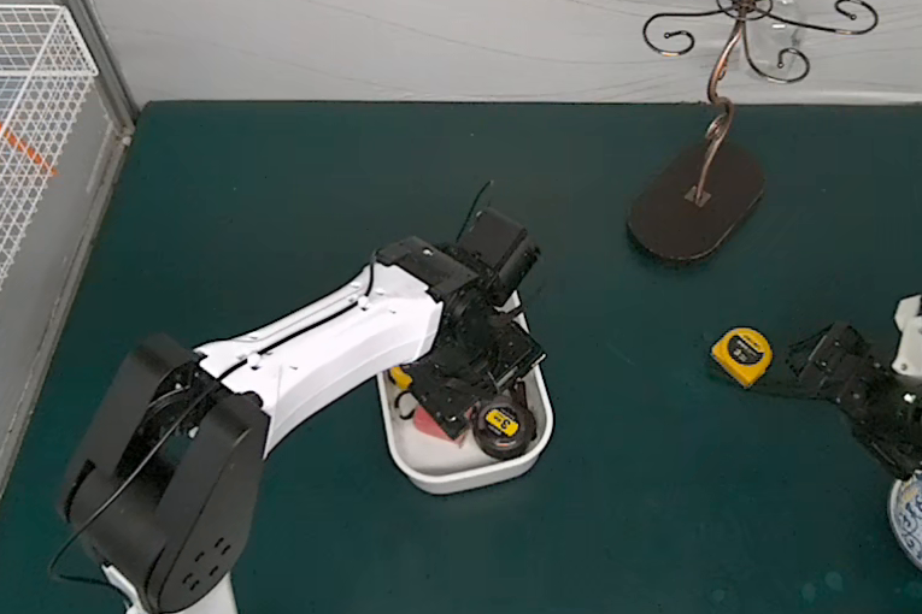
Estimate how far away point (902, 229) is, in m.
1.110
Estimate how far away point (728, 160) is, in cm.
105.8
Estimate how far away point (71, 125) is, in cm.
77.2
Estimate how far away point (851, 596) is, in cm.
83.3
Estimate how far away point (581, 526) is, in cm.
86.6
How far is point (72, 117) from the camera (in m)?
0.778
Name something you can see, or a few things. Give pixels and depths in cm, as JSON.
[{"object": "large yellow tape measure", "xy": [741, 352], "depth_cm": 96.9}, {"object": "black metal jewelry stand", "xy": [697, 207], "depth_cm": 111.0}]
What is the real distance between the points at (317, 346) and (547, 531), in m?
0.424
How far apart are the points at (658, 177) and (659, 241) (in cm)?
9.2
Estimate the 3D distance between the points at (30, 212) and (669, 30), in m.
0.583
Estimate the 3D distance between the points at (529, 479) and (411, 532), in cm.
12.6
